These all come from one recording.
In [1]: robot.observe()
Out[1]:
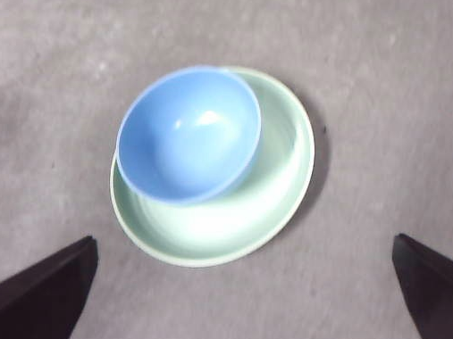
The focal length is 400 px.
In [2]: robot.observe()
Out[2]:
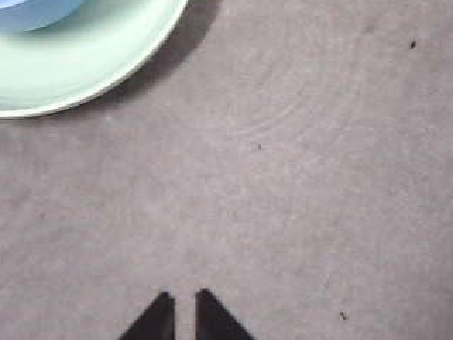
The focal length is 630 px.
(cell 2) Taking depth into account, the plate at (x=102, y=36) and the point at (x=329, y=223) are 16.8 cm apart.
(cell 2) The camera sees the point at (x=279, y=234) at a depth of 31.7 cm.
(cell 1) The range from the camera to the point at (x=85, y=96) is 49.0 cm.
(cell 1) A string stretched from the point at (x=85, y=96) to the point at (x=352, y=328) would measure 38.2 cm.
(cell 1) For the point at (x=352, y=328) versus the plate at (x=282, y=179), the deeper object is the plate at (x=282, y=179).
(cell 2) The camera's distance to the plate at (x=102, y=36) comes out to 36.5 cm.
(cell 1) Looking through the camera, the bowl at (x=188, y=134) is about 41.7 cm away.
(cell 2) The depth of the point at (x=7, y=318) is 31.7 cm.
